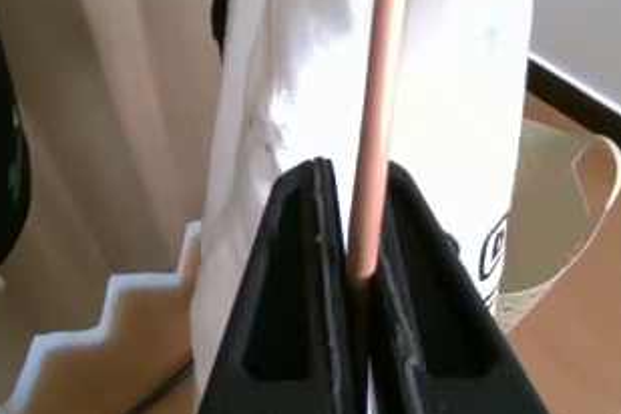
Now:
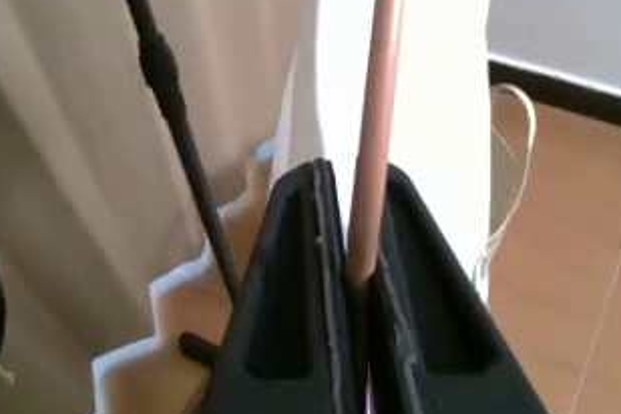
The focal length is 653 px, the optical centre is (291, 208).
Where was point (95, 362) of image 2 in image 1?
[113, 278]
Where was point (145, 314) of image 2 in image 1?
[172, 251]
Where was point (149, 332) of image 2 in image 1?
[172, 268]
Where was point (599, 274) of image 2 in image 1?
out of view
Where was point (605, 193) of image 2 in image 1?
out of view
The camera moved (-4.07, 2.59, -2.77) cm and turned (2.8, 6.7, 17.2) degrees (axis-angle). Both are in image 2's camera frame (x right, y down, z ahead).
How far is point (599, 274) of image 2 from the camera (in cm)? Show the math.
Match in image 1: out of view, so can't triangulate
Depth ≈ 134.4 cm
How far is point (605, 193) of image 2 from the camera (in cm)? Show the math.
Match in image 1: out of view, so can't triangulate
Depth ≈ 146.1 cm
